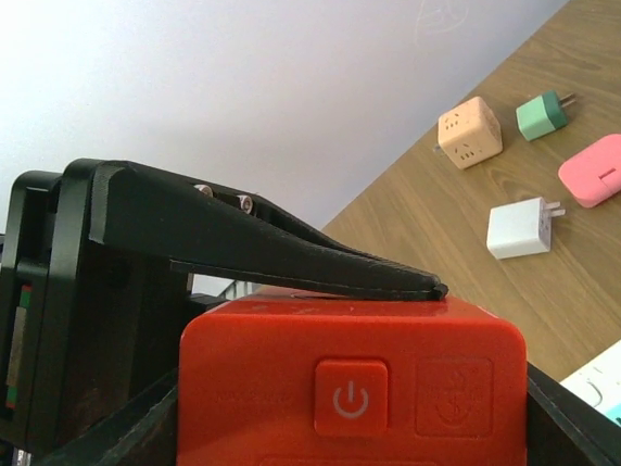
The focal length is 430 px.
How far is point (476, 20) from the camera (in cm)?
61.5
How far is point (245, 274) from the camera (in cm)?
9.4
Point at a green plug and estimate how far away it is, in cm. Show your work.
Location: (541, 116)
Endpoints: (518, 125), (575, 100)
Apparent size = √((575 - 518)² + (125 - 100)²) = 62 px
True size ≈ 7.0 cm
Depth = focal length · true size / apparent size = 430 · 7.0 / 62 = 48.5 cm
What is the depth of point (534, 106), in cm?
47.0
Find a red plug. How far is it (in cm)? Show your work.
Location: (309, 393)
Endpoints: (179, 391), (526, 391)
Apparent size = 526 - 179 = 347 px
True size ≈ 6.0 cm
Depth = focal length · true size / apparent size = 430 · 6.0 / 347 = 7.4 cm
